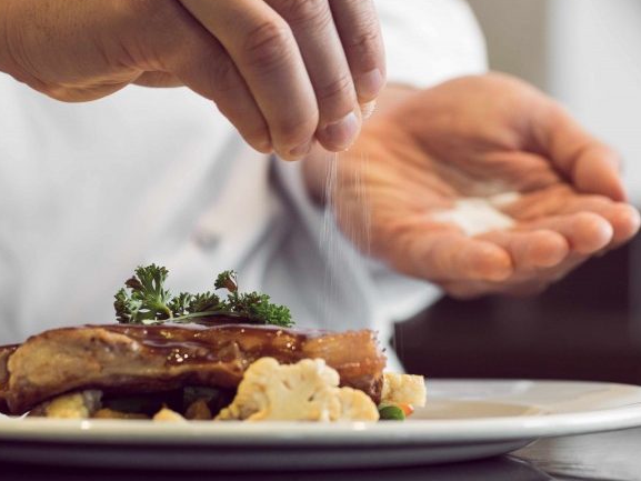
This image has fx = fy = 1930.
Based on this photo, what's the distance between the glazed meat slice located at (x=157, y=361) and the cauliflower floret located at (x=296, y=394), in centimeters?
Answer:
4.9 cm.
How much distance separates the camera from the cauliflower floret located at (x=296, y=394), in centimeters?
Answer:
59.3 cm.
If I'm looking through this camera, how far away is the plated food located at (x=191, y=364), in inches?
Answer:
24.2 in.
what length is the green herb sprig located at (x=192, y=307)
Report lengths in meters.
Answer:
0.060 m.
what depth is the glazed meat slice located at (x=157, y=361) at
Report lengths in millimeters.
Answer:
612 mm.
